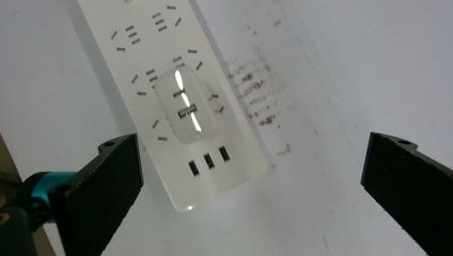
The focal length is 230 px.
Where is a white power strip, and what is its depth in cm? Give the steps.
Location: (196, 133)
Opposite edges: (128, 107), (219, 64)
Apparent size = sqrt((219 - 128)^2 + (107 - 64)^2) = 101 px
True size: about 8.4 cm
Depth = focal length * true size / apparent size = 230 * 8.4 / 101 = 19.1 cm
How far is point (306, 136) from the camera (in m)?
0.221
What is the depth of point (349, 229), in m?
0.219
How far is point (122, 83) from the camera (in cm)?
19.5
